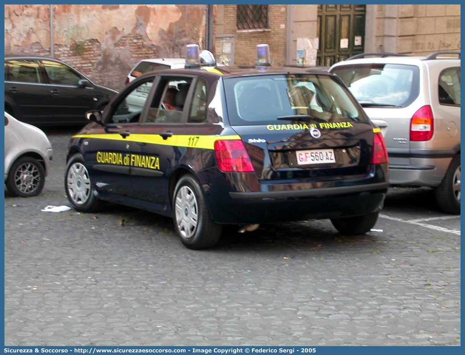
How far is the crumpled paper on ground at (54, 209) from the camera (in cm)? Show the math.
Edges: (41, 209), (71, 208)
Real span: about 33.4 cm
Span in the image = sqrt((71 - 41)^2 + (209 - 208)^2) = 30 px
Focal length: about 780 px
Distance from the camera = focal length * real span / span in the image = 780 * 33.4 / 30 = 868.4 cm
